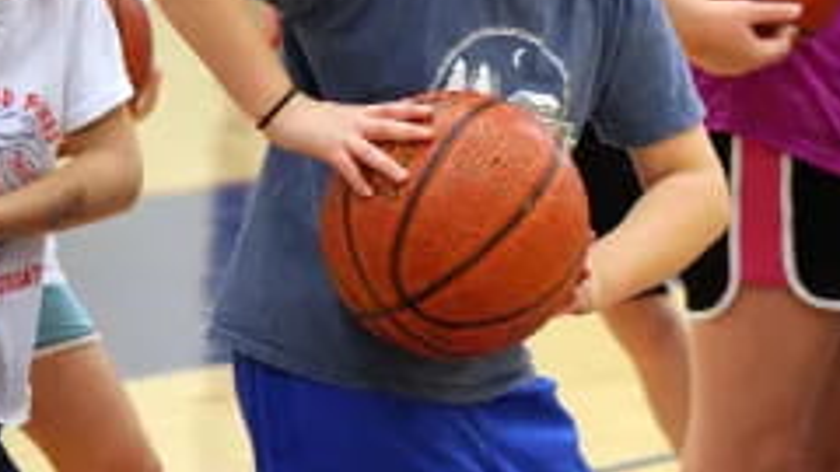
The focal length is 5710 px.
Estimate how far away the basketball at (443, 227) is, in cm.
605.1
